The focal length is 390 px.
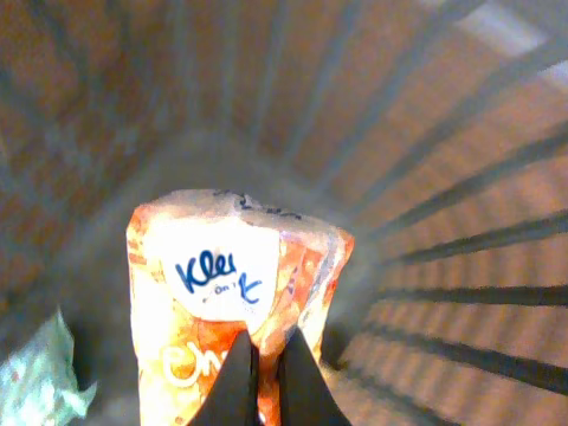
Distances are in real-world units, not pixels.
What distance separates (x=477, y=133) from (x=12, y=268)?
29.8cm

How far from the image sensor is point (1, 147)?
0.182 meters

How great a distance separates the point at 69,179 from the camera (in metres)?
0.243

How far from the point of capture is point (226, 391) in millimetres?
67

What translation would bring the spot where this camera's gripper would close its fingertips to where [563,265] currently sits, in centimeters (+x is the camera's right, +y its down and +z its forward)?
(12.2, -1.2, 6.9)

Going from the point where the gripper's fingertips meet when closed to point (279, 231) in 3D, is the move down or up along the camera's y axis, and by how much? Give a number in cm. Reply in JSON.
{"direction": "up", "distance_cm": 3.0}

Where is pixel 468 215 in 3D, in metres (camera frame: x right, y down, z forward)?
(0.106, 0.002, 0.223)

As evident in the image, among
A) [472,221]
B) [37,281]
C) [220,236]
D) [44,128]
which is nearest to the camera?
[220,236]

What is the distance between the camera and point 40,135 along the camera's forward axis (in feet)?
0.652

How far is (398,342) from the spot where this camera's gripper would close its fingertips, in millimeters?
160

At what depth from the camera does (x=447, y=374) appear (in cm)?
18.5

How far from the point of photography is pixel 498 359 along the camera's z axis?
167mm

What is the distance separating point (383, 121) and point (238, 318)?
0.184 meters

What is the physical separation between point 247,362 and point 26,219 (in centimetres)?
22.0

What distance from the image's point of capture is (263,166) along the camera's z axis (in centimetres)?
32.0

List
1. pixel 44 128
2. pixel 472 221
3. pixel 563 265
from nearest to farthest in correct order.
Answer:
pixel 563 265
pixel 44 128
pixel 472 221

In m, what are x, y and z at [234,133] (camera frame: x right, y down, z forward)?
(-0.041, -0.066, 0.319)

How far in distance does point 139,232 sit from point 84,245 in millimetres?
222

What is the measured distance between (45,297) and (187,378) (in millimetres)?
236

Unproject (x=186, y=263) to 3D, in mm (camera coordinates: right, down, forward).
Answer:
(-23, 12, 90)

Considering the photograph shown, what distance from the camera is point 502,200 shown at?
20.1 cm

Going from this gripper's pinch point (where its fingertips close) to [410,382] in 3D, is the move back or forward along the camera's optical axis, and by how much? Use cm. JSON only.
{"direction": "forward", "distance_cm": 10.7}

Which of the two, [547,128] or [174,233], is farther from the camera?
[547,128]

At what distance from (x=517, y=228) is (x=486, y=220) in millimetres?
19

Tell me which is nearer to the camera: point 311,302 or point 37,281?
point 311,302

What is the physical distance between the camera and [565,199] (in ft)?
0.562

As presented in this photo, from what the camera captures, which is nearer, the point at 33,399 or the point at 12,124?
the point at 12,124
